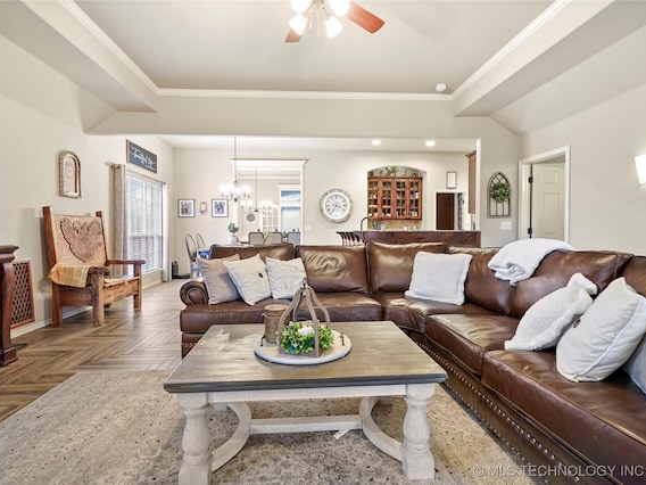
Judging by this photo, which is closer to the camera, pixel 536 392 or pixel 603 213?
pixel 536 392

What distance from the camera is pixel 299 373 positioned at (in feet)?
4.52

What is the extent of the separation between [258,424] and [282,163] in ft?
21.8

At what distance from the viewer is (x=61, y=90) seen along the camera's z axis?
363cm

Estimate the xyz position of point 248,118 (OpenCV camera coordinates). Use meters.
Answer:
(-1.01, -1.67, 4.62)

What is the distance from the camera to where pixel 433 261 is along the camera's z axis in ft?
9.81

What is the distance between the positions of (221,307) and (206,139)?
201 inches

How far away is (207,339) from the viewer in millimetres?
1798

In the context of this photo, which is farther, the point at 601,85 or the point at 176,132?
the point at 176,132

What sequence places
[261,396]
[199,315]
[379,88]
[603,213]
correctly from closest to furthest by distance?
1. [261,396]
2. [199,315]
3. [603,213]
4. [379,88]

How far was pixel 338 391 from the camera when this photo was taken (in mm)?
1368

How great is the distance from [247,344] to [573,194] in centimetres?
431

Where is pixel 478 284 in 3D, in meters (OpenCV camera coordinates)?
(1.24, 0.33, 2.76)

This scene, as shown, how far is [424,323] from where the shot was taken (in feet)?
8.03

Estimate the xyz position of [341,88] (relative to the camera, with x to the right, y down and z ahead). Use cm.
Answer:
(24, -203, 452)

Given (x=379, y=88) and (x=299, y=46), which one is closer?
(x=299, y=46)

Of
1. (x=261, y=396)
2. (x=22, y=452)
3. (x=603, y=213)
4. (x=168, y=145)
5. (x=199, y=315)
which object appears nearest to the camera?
(x=261, y=396)

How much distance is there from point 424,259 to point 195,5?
2.90 metres

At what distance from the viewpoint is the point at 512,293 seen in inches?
96.8

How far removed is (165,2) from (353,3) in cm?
161

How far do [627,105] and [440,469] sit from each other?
392 centimetres

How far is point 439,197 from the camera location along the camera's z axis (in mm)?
7987

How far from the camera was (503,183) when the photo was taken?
5.06 m
